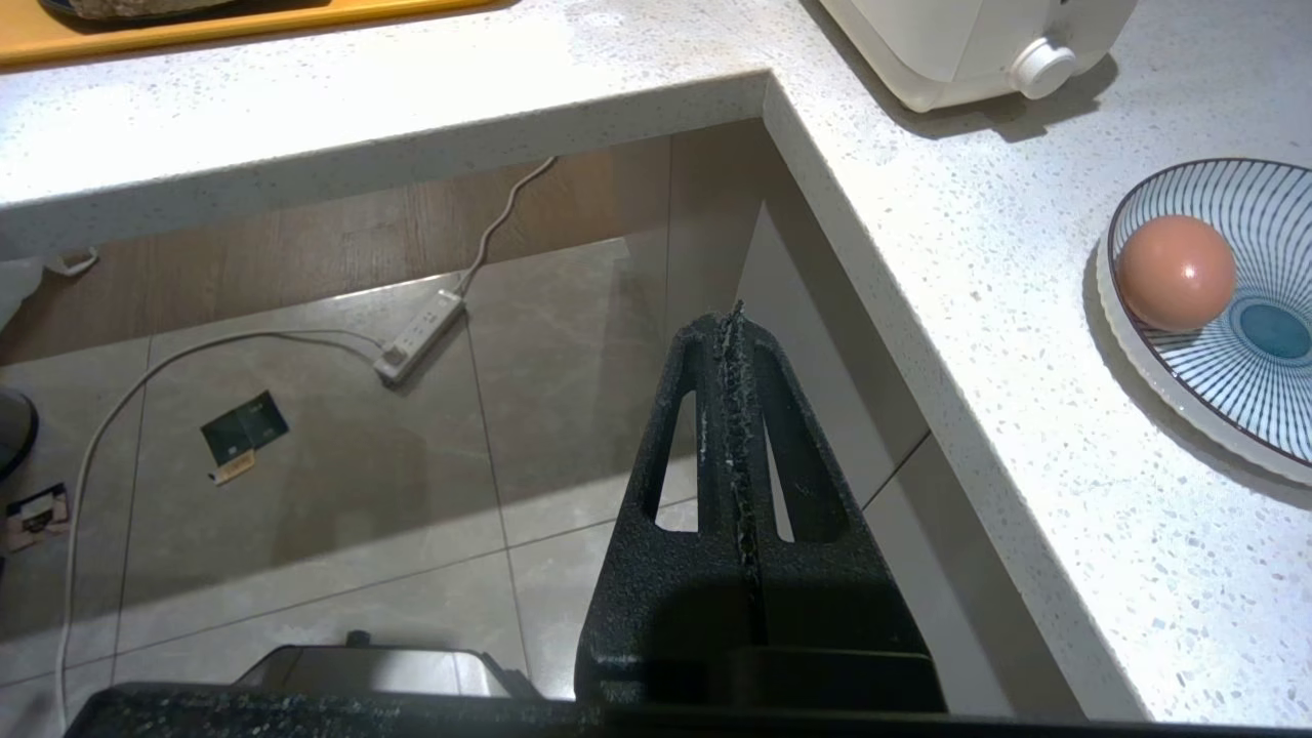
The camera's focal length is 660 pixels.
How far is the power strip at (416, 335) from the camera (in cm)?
128.4
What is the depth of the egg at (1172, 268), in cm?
27.4
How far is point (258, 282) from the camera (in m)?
1.34
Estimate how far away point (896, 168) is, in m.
0.37
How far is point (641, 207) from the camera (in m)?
1.08
